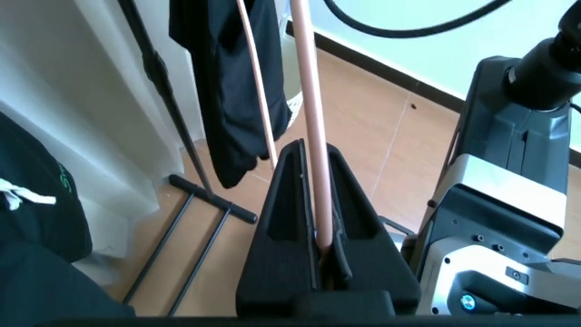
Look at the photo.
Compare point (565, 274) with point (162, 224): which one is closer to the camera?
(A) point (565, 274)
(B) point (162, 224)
A
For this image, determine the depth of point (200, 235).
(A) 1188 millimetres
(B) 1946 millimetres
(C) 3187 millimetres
A
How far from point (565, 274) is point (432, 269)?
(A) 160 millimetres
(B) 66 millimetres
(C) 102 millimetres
A
